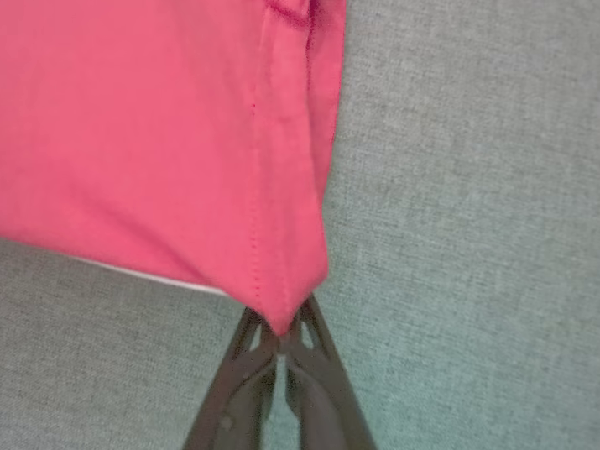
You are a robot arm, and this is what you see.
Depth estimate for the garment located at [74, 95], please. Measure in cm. Approx. 15.5 cm.
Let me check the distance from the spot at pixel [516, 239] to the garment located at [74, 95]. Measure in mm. Approx. 170 mm.
